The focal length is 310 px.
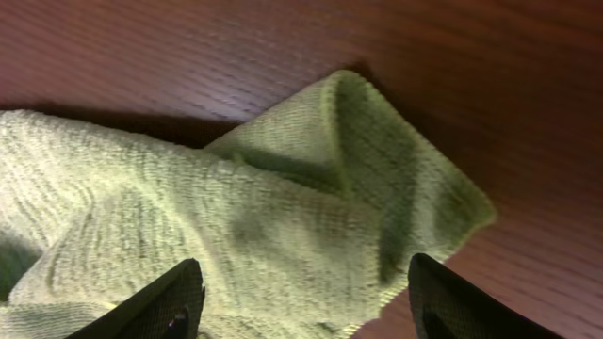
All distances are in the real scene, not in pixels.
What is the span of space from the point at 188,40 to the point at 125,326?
10.4cm

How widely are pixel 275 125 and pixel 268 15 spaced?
0.041 metres

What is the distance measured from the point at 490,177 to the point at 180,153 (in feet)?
0.389

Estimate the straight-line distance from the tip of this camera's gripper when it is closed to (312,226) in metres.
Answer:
0.022

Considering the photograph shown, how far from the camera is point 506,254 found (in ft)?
0.386

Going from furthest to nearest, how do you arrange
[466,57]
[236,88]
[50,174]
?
1. [50,174]
2. [236,88]
3. [466,57]

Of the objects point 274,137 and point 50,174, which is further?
point 50,174

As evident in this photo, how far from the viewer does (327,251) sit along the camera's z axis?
0.368 ft

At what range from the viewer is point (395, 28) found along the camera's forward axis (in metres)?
0.104

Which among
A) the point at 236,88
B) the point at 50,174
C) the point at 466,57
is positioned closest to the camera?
the point at 466,57

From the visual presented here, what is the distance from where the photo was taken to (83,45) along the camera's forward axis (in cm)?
13.5

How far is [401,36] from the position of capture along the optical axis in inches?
4.10

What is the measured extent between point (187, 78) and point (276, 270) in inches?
3.42

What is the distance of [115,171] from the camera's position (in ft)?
0.425

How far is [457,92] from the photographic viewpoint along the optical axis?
10.5 centimetres

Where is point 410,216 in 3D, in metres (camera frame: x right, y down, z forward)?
(0.041, 0.018, 0.113)

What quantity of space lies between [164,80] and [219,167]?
4.8cm

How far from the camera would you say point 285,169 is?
0.119m

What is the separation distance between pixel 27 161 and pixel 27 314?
3.64 inches

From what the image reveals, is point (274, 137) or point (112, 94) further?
point (112, 94)

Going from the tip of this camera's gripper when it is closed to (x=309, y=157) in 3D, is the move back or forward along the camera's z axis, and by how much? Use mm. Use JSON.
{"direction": "forward", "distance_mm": 20}

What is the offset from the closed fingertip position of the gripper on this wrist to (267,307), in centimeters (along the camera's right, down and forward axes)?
(-1.3, 2.2, 3.0)

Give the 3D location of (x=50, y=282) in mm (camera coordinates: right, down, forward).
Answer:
(-118, 54, 143)

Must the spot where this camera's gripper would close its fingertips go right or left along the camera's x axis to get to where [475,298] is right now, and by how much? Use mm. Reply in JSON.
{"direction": "right", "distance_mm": 37}

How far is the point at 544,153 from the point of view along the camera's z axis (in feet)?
0.342

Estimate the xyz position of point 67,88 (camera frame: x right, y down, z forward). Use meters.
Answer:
(-0.110, -0.038, 0.144)

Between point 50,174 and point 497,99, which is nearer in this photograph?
point 497,99
